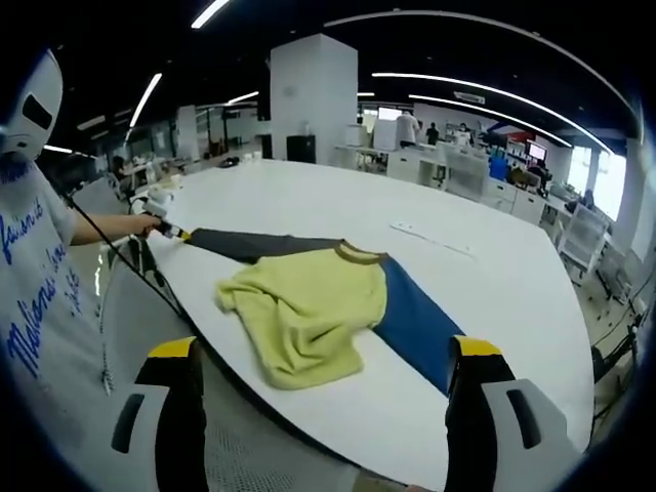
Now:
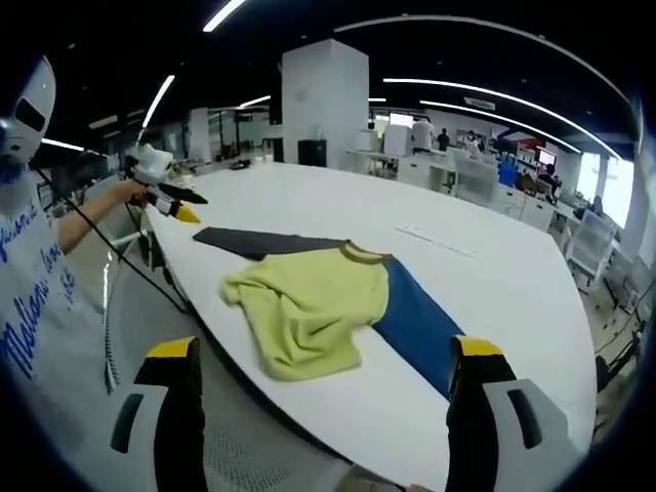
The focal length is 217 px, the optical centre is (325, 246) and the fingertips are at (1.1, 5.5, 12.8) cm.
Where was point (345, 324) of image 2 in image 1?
[345, 329]
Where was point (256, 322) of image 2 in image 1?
[254, 329]
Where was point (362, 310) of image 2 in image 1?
[361, 314]
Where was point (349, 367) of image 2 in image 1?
[351, 372]
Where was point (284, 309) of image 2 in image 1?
[282, 315]
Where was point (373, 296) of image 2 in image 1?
[372, 299]
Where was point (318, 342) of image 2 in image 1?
[318, 349]
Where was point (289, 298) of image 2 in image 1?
[286, 304]
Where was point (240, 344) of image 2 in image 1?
[238, 353]
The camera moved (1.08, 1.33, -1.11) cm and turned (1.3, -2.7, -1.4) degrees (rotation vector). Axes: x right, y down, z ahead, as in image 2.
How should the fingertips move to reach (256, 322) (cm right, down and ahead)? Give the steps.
Same point in image 1: (254, 329)
Lens distortion: too large to triangulate
Depth by eye ≈ 32.3 cm
Right of the camera ≈ -11.0 cm
Down from the camera ≈ 12.2 cm
Offset = (right, down, depth) - fingertips = (-11.0, 12.2, 32.3) - (1.1, 5.5, 12.8) = (-12.1, 6.7, 19.5) cm
Between the fingers? no
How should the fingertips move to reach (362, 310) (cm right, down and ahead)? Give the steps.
Same point in image 1: (361, 314)
Lens distortion: too large to triangulate
Depth by eye ≈ 33.7 cm
Right of the camera ≈ 6.0 cm
Down from the camera ≈ 10.3 cm
Offset = (right, down, depth) - fingertips = (6.0, 10.3, 33.7) - (1.1, 5.5, 12.8) = (4.9, 4.8, 20.9) cm
Between the fingers? no
